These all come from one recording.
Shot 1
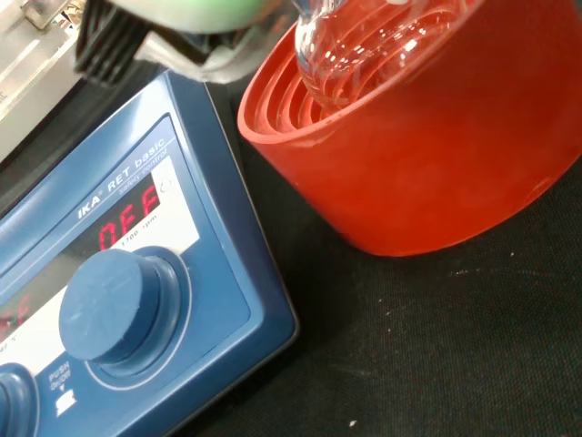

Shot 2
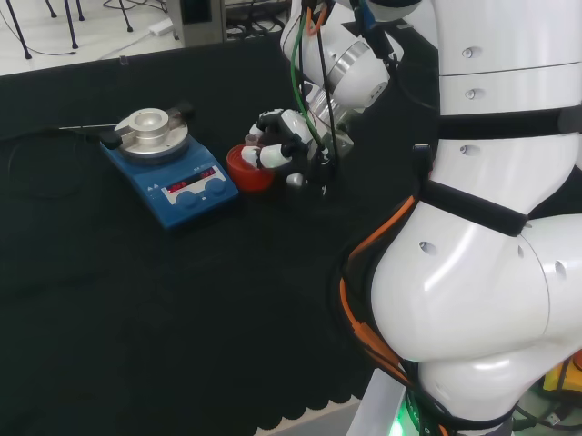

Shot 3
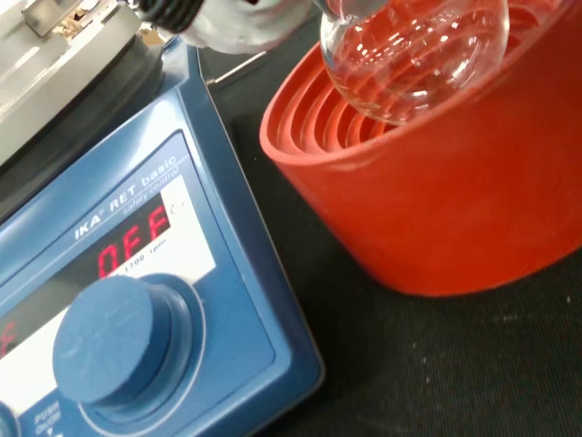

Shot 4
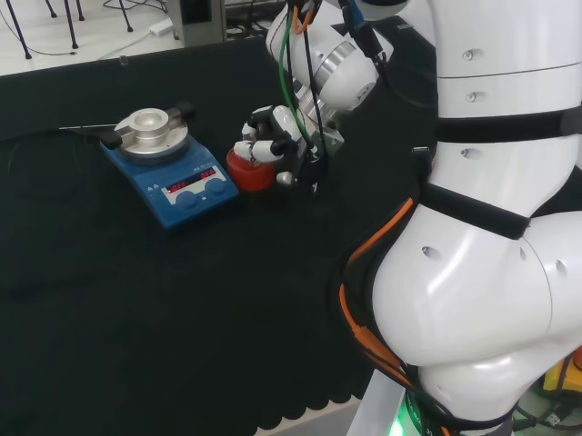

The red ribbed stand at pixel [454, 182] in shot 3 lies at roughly 118 mm from the camera.
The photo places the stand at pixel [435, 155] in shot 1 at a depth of 130 mm.
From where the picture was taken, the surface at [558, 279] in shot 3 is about 126 mm away.
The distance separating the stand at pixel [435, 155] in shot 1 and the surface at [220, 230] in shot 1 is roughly 61 mm.
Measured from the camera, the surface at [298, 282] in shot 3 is 184 mm away.
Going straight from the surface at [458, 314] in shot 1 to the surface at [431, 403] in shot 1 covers 22 mm.
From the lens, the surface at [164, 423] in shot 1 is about 149 mm away.
